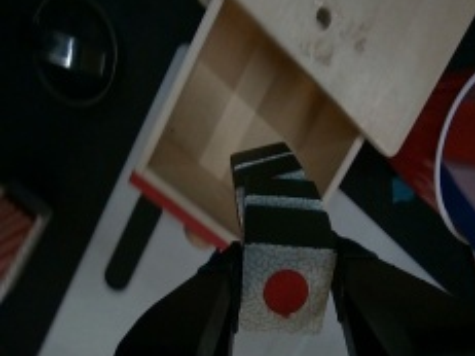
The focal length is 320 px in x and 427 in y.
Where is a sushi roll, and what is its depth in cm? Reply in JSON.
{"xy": [286, 280], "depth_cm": 12.0}
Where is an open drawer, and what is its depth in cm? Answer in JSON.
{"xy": [247, 108], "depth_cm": 29.6}
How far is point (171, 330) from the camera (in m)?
0.079
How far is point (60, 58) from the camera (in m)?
0.257
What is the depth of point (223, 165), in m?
0.303
